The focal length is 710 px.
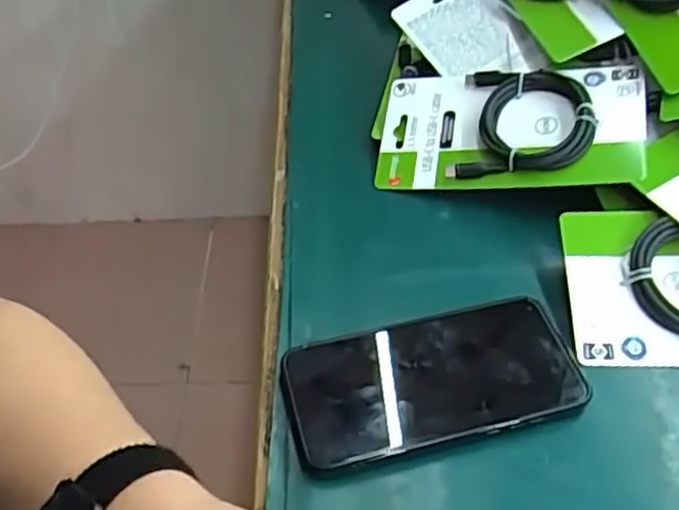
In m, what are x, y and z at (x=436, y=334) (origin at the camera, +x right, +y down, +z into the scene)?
(0.056, 0.045, 0.402)

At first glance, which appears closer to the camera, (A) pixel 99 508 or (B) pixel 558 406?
(A) pixel 99 508

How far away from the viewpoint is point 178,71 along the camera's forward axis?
1337 mm

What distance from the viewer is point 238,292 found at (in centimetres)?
159.4

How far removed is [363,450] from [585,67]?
31.8cm

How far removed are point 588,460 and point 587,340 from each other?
7.3 centimetres

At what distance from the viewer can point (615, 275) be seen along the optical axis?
42.0 cm

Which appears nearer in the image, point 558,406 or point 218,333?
point 558,406

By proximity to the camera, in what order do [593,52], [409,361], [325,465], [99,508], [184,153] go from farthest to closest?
[184,153]
[593,52]
[409,361]
[325,465]
[99,508]

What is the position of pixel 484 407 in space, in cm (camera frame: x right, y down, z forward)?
(7.6, 8.0, 36.9)

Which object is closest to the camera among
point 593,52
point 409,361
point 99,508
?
point 99,508

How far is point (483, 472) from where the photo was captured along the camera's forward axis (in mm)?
360

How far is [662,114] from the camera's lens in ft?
1.53

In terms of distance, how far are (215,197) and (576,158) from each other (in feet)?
3.75

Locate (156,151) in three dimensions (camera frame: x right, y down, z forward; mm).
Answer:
(-378, -214, 1458)

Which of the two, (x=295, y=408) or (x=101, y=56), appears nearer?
(x=295, y=408)

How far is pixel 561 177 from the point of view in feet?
1.53

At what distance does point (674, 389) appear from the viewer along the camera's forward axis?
0.39 meters

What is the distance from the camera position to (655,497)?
1.147 feet

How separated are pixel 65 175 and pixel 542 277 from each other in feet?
4.12

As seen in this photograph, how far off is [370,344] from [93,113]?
1.18 meters

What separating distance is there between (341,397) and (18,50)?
1.24 meters

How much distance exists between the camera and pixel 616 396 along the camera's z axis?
1.271 ft
